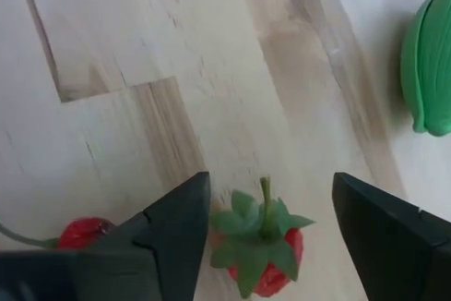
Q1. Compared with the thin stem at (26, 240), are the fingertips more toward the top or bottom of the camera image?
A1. Top

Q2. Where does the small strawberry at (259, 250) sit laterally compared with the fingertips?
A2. Left 0.7cm

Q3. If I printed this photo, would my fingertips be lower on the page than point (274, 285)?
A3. No

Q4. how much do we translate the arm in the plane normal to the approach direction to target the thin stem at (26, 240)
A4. Left 8.8cm / down 1.5cm

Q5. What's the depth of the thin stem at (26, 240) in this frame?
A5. About 10.3cm

